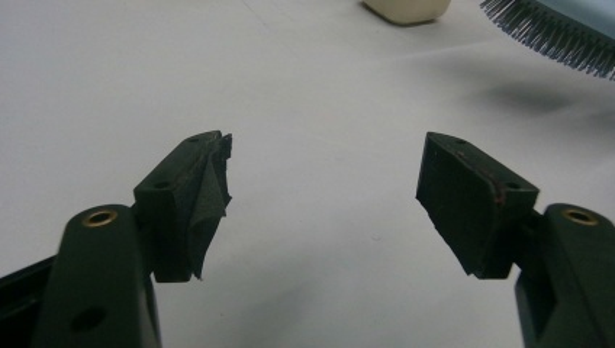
| the point at (125, 93) depth (mm) | 206 |
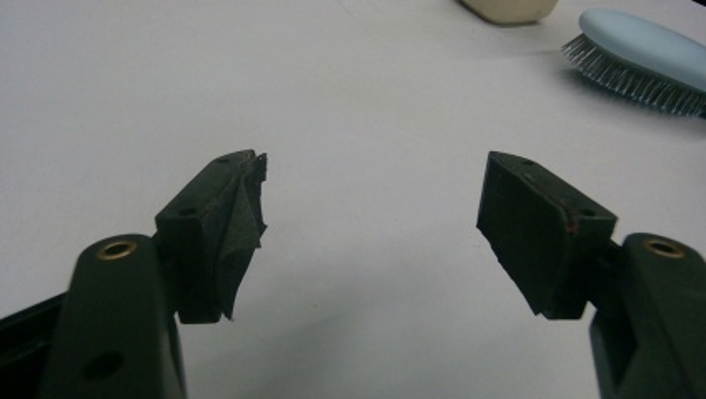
| the point at (192, 353) depth (mm) | 115 |
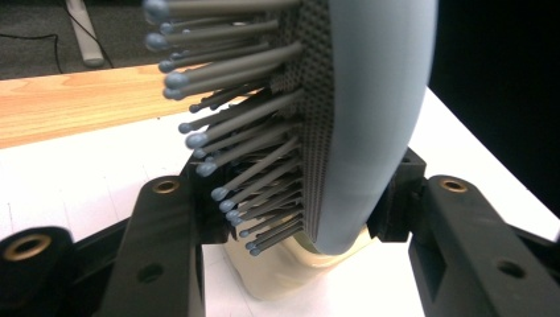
| the point at (97, 65) depth (mm) | 1154 |
